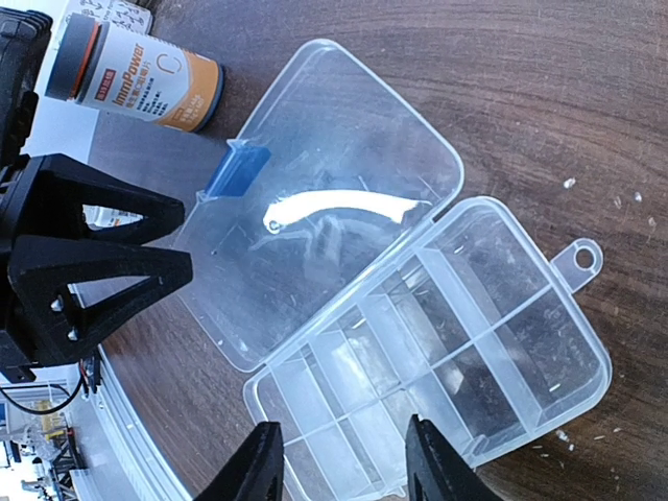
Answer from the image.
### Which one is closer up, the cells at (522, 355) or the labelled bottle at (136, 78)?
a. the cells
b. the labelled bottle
a. the cells

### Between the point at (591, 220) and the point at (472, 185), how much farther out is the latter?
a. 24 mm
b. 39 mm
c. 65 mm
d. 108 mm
a. 24 mm

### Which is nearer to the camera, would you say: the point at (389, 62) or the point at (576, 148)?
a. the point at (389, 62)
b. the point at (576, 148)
b. the point at (576, 148)

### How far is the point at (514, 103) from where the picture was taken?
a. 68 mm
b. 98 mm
b. 98 mm

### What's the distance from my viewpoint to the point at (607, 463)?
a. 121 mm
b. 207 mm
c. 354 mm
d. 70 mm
d. 70 mm

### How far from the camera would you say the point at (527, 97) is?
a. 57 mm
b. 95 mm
b. 95 mm

